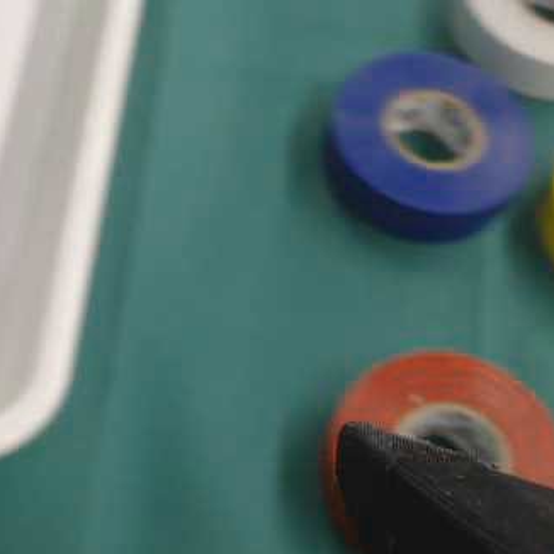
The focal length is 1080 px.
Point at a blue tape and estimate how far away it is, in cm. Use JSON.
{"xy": [410, 199], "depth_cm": 37.5}
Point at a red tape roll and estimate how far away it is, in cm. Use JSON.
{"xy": [444, 398], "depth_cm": 34.2}
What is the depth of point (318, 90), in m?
0.418
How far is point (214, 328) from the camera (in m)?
0.366
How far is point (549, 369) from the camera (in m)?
0.372
